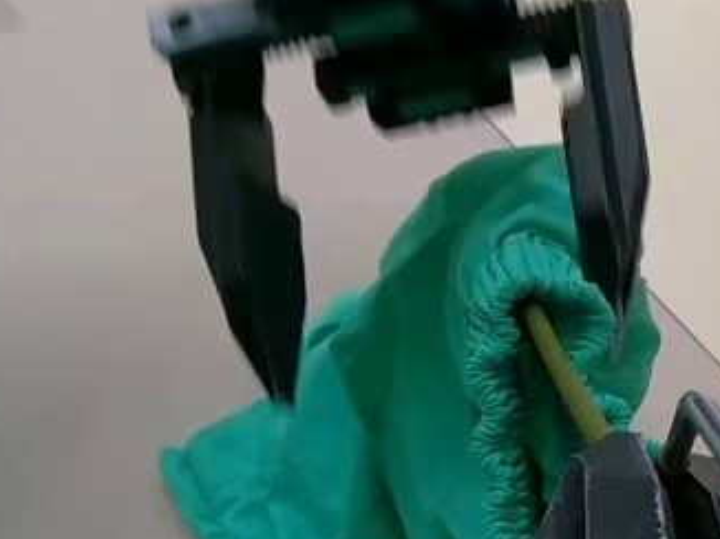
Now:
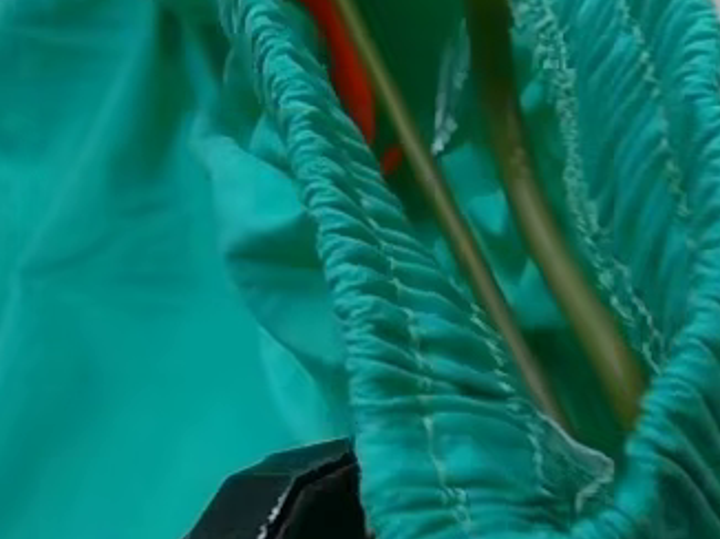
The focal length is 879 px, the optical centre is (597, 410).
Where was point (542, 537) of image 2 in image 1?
out of view
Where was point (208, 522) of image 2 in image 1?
on the gripper
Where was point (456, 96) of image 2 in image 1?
out of view
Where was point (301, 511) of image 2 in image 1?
on the gripper
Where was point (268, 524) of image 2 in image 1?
on the gripper
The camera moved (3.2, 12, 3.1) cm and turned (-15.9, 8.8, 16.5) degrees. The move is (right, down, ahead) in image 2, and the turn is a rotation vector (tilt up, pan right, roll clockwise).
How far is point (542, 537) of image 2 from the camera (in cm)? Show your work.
Match in image 1: out of view, so can't triangulate
Estimated depth ≈ 7.3 cm
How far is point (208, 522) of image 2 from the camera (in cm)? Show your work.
Match in image 1: it moves with the camera, so can't triangulate
Estimated depth ≈ 7.2 cm
